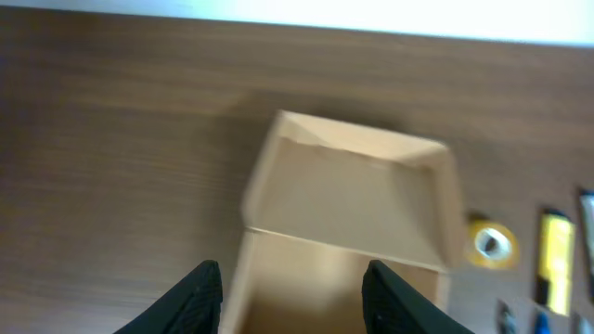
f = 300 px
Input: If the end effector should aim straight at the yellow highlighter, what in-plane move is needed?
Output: Right: 30.4 centimetres, down: 20.3 centimetres.
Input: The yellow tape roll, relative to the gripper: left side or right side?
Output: Right.
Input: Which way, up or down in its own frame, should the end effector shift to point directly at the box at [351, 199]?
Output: Down.
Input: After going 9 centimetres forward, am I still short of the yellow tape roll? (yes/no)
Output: Yes.
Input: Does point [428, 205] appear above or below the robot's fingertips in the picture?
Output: Above.
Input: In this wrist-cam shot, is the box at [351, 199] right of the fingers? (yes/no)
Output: Yes.
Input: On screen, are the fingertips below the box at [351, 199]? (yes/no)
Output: Yes.
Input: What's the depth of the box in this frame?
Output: 32.8 centimetres.
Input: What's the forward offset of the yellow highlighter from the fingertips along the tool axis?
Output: 19.0 centimetres.
